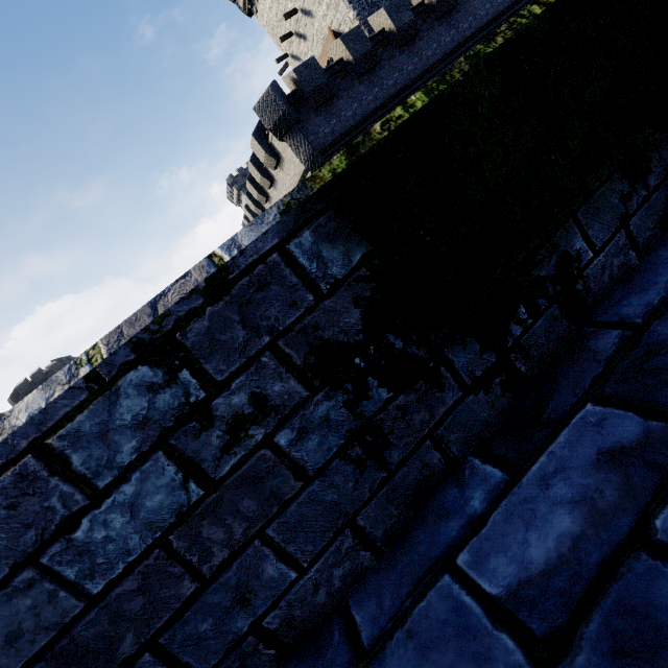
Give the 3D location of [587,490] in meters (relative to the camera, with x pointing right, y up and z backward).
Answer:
(0.62, -0.38, -0.82)

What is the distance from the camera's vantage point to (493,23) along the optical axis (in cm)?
1908

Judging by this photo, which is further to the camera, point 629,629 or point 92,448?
point 92,448

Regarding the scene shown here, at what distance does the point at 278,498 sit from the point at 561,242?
1.29m

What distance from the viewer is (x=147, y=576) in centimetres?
85

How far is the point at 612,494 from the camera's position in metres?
0.78

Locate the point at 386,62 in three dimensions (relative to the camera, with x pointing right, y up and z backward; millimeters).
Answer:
(2710, 13979, -17172)

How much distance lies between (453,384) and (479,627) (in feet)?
1.99

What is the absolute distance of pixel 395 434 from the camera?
3.43 ft

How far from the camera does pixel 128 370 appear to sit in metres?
0.82

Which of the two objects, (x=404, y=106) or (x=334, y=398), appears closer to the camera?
(x=334, y=398)

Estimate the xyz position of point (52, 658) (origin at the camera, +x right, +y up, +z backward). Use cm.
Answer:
(-67, -78, -80)

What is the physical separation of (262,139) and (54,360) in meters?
50.3

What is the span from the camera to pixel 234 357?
896mm

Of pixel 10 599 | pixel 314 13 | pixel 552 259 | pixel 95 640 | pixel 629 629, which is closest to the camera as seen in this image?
pixel 629 629

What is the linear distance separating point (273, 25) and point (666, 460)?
126ft

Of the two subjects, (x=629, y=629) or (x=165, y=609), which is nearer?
(x=629, y=629)

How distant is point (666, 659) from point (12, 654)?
1326 millimetres

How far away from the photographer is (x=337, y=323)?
0.98m

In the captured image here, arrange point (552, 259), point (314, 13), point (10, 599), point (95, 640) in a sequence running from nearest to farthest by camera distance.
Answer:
point (10, 599) < point (95, 640) < point (552, 259) < point (314, 13)

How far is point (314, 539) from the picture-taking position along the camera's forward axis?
0.98m

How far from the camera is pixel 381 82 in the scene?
56.2 feet

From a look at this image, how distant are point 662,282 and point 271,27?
38332 millimetres
